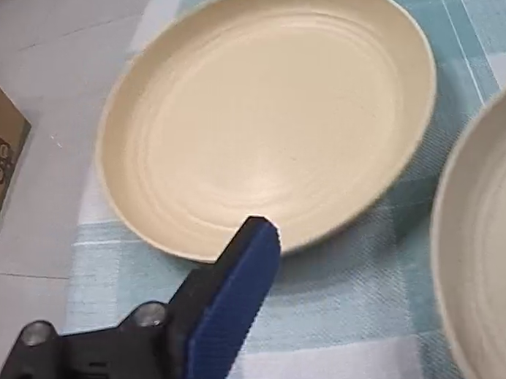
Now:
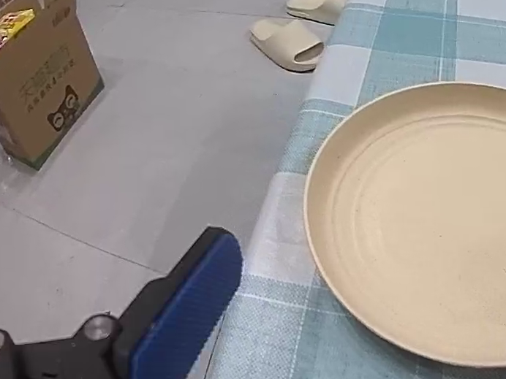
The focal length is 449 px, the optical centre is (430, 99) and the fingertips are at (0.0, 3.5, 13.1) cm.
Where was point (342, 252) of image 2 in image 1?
[143, 184]
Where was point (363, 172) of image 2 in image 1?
[157, 104]
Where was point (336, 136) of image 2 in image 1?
[128, 77]
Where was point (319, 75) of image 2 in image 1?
[138, 31]
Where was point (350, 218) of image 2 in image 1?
[146, 152]
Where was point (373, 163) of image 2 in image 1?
[166, 93]
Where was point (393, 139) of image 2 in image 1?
[186, 64]
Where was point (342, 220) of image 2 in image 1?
[139, 155]
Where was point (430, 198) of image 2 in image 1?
[220, 108]
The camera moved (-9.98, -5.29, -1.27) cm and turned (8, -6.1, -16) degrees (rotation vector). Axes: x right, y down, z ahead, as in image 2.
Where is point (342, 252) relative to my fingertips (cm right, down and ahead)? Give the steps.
Match in image 1: (143, 184)
Lens distortion: too large to triangulate
Estimated depth ≈ 23.3 cm
Right of the camera ≈ -4.9 cm
Down from the camera ≈ 8.4 cm
Offset = (right, down, depth) − fingertips = (-4.9, 8.4, 23.3) − (0.0, 3.5, 13.1) = (-4.9, 4.9, 10.2) cm
Would the fingertips close on that exact spot? no
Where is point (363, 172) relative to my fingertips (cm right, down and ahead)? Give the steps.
Match in image 1: (157, 104)
Lens distortion: too large to triangulate
Estimated depth ≈ 27.6 cm
Right of the camera = (x − centre x) × depth ÷ focal length = (363 − 430) × 27.6 ÷ 449 = -4.1 cm
Down from the camera = (y − centre y) × depth ÷ focal length = (172 − 99) × 27.6 ÷ 449 = 4.5 cm
Offset = (right, down, depth) − fingertips = (-4.1, 4.5, 27.6) − (0.0, 3.5, 13.1) = (-4.1, 1.0, 14.5) cm
Would the fingertips close on that exact spot? no
